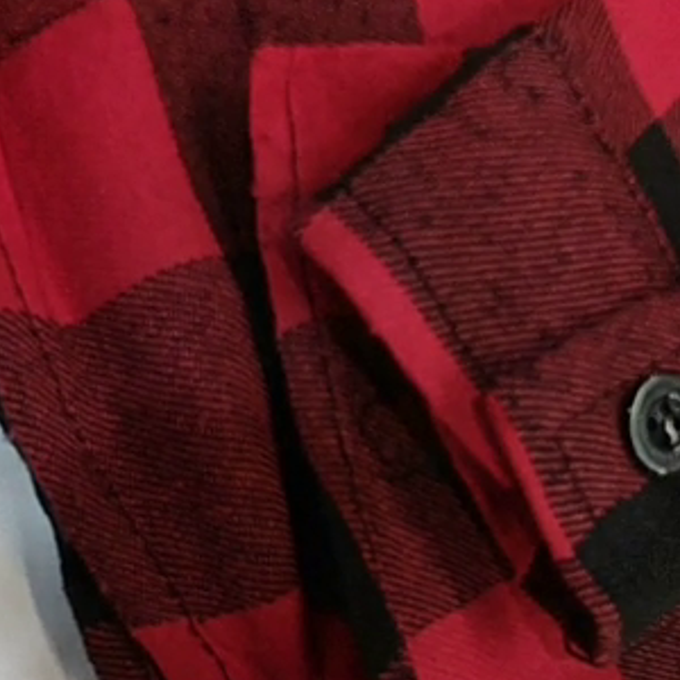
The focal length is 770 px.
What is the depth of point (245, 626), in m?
0.087
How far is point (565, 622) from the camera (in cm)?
9.0
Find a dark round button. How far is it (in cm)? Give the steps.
Location: (663, 418)
Edge pixels: (666, 375), (666, 474)
Apparent size = 474 − 375 = 99 px
Physical size ≈ 1.2 cm
Depth = focal length × physical size ÷ apparent size = 770 × 1.2 ÷ 99 = 9.3 cm
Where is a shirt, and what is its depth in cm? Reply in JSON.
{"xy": [533, 334], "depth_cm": 8.5}
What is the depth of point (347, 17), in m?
0.094
